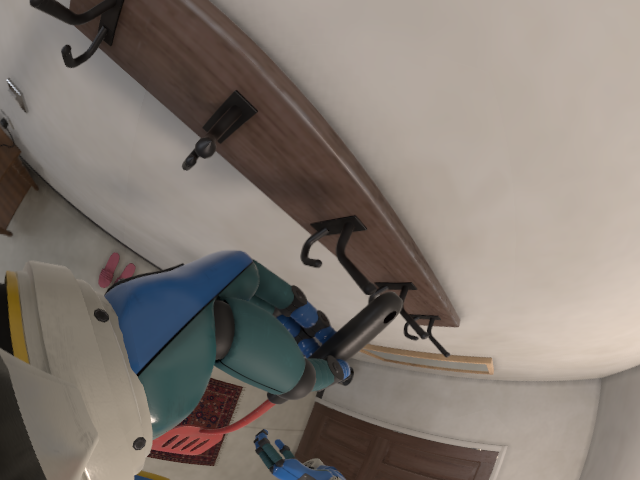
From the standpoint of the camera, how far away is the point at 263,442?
1.078 ft

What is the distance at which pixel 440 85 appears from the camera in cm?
11.0

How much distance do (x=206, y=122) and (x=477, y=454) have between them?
96.09 inches

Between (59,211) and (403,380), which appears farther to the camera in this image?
(403,380)

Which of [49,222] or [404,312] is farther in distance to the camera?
[49,222]

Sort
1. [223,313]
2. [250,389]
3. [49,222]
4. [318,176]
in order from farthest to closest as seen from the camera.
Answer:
[250,389]
[49,222]
[318,176]
[223,313]

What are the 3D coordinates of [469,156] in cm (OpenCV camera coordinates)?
(10.2, -5.7, 14.2)

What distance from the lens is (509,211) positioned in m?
0.165

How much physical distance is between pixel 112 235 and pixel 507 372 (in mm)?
2478

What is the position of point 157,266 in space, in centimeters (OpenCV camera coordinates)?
(-108.3, 17.7, 141.0)

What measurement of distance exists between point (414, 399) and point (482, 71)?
95.32 inches

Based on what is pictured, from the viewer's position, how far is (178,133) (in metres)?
0.216

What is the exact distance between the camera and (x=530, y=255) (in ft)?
0.642

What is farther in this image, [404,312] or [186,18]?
[404,312]

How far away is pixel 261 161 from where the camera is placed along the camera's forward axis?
19.4 cm

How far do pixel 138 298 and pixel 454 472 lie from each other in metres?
2.446

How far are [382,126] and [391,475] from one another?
101.83 inches

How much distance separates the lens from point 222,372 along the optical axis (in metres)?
1.724

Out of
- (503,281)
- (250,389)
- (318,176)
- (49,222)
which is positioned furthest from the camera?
(250,389)

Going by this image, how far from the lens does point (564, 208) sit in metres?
0.132

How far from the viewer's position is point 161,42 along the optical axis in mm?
106

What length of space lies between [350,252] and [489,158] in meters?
0.181

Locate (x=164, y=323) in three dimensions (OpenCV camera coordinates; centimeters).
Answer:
(-4.1, 2.2, 5.4)
